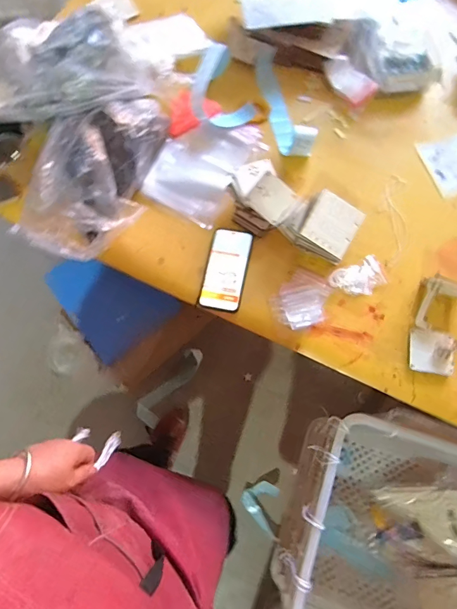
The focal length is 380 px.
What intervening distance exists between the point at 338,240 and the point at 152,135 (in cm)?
41.5

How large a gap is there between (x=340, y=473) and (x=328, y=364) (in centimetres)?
46.9

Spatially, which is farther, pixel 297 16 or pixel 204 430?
pixel 204 430

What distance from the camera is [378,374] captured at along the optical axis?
0.68 m

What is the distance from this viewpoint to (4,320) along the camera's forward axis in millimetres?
1458

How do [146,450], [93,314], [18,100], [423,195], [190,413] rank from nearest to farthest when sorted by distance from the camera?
[18,100], [423,195], [93,314], [146,450], [190,413]

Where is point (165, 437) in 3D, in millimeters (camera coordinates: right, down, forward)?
(-204, 431, 1239)

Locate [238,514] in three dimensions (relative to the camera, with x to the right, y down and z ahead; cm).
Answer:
(3.4, 68.9, 125.3)

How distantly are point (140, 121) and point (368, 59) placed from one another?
1.593 feet

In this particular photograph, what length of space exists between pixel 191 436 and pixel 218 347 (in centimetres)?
32.0

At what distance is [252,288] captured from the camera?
717 mm

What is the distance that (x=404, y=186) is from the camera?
0.78m

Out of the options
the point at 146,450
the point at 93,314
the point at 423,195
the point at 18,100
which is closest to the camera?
the point at 18,100

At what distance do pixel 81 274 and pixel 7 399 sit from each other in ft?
2.12

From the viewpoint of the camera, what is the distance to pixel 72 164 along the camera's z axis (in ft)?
2.19

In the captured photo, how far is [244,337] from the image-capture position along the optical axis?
53.95 inches

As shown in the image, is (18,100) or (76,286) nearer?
(18,100)

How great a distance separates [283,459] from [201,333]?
1.686ft

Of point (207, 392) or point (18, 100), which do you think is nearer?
point (18, 100)

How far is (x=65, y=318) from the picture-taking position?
3.605 ft

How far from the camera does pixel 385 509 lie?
938mm

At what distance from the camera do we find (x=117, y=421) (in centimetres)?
131.9

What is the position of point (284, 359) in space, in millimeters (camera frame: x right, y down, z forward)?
(196, 192, 1341)
